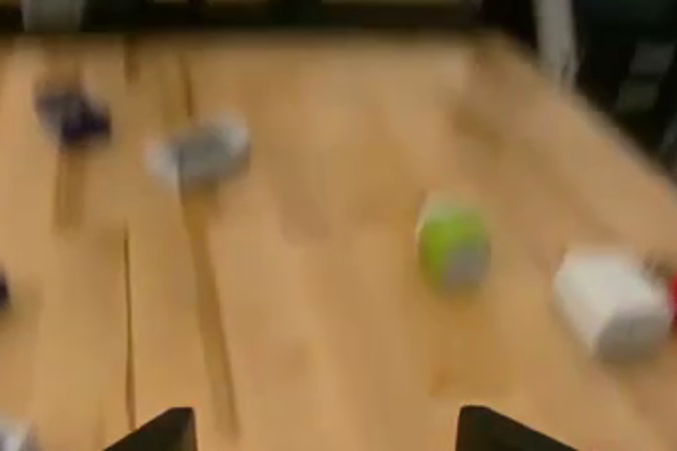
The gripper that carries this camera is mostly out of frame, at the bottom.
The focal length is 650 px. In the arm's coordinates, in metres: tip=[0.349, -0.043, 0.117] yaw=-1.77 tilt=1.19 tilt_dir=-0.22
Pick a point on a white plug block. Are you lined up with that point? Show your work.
White plug block: at (616, 304)
Spot straight below the gripper: below the image
Offset right in the image ≈ 0.154 m
Offset up in the image ≈ 0.160 m
Image right, in the arm's axes = (cos(yaw), sin(yaw)) = (cos(-1.77), sin(-1.77)) = (-0.198, -0.980)
Image up, in the arm's axes = (-sin(yaw), cos(yaw)) = (0.980, -0.198)
Move = offset right × image right + offset up × image up = 0.154 × (-0.198, -0.980) + 0.160 × (0.980, -0.198) = (0.126, -0.183) m
Target = tip + move = (0.349, -0.043) + (0.126, -0.183) = (0.475, -0.226) m
Length of the move = √(0.126² + (-0.183)²) = 0.222 m
Lined up (within 0.02 m)? 0.222 ≥ 0.02, so no
